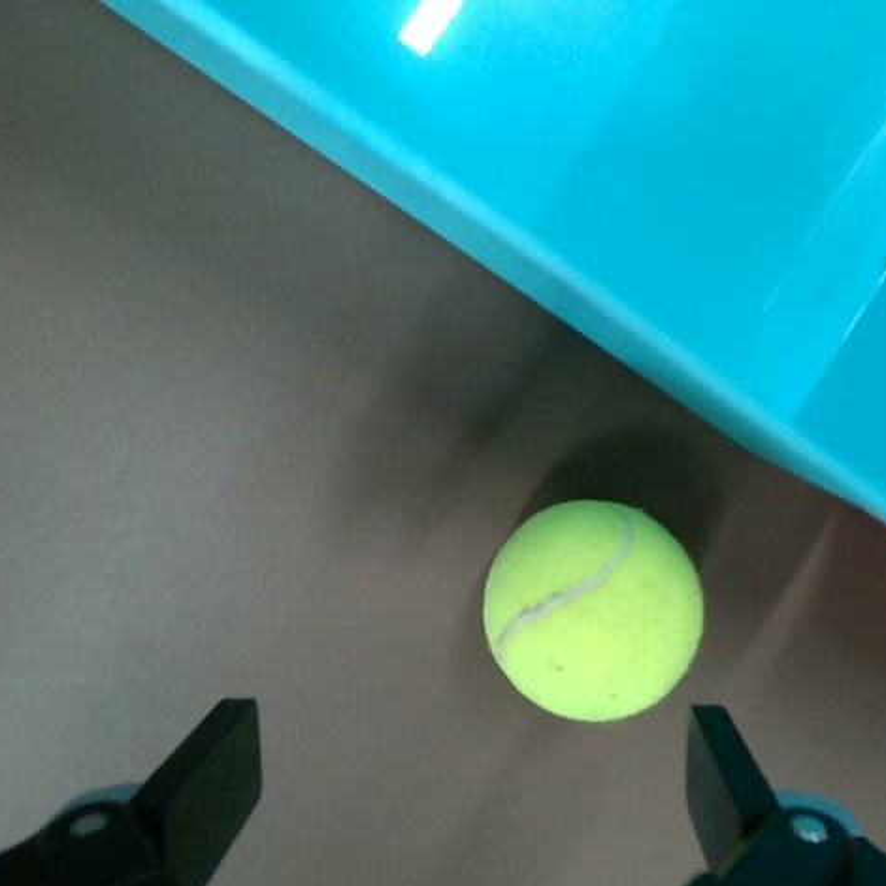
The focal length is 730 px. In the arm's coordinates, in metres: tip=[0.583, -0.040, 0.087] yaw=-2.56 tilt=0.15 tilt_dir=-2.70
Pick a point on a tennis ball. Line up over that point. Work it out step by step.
Tennis ball: pixel (590, 589)
Where the gripper would land: (453, 590)
Offset right in the picture ≈ 0.035 m
Offset up in the picture ≈ 0.015 m
Picture right, in the arm's axes = (cos(yaw), sin(yaw)) = (cos(-2.56), sin(-2.56)) = (-0.836, -0.549)
Picture up, in the arm's axes = (-sin(yaw), cos(yaw)) = (0.549, -0.836)
Move = offset right × picture right + offset up × picture up = 0.035 × (-0.836, -0.549) + 0.015 × (0.549, -0.836) = (-0.021, -0.032) m
New position = tip + move = (0.583, -0.040) + (-0.021, -0.032) = (0.562, -0.072) m
Length of the move = √((-0.021)² + (-0.032)²) = 0.038 m
Lined up before the move (within 0.02 m)? 0.038 ≥ 0.02, so no
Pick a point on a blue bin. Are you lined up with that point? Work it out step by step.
Blue bin: pixel (837, 215)
Where the gripper would land: (453, 590)
Offset right in the picture ≈ 0.142 m
Offset up in the picture ≈ 0.129 m
Picture right, in the arm's axes = (cos(yaw), sin(yaw)) = (cos(-2.56), sin(-2.56)) = (-0.836, -0.549)
Picture up, in the arm's axes = (-sin(yaw), cos(yaw)) = (0.549, -0.836)
Move = offset right × picture right + offset up × picture up = 0.142 × (-0.836, -0.549) + 0.129 × (0.549, -0.836) = (-0.048, -0.186) m
New position = tip + move = (0.583, -0.040) + (-0.048, -0.186) = (0.535, -0.226) m
Length of the move = √((-0.048)² + (-0.186)²) = 0.192 m
Lined up (within 0.02 m)? 0.192 ≥ 0.02, so no
